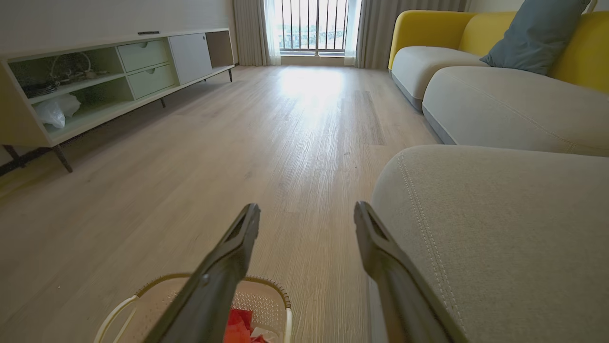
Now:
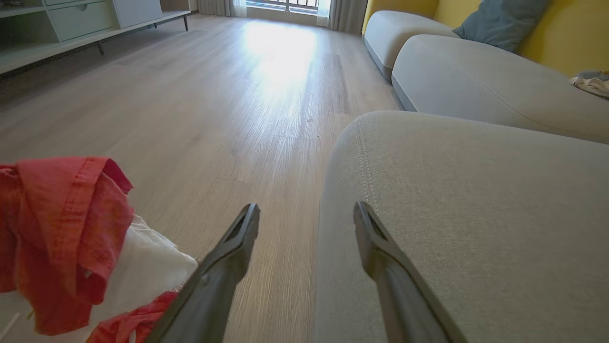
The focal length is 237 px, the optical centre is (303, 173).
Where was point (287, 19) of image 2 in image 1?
[316, 63]
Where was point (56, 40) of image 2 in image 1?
[131, 98]
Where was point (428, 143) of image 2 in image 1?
[469, 173]
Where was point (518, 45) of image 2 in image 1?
[550, 68]
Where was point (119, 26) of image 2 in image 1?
[179, 83]
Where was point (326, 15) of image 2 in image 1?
[353, 55]
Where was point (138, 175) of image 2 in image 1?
[202, 209]
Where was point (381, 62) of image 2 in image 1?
[411, 94]
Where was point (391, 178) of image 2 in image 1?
[439, 204]
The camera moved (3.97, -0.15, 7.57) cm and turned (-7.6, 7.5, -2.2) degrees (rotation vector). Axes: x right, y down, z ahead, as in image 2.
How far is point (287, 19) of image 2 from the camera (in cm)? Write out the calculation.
Match in image 1: (316, 63)
Lens distortion: small
With the camera's turn undone = (316, 63) rotated by (7.6, -7.5, 2.2) degrees = (290, 22)
Disparity in x = 290 - 287 = 3 px, too small to triangulate
Depth ≈ 318.3 cm
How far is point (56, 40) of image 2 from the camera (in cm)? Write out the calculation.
Match in image 1: (131, 98)
Lens distortion: too large to triangulate
Depth ≈ 106.0 cm
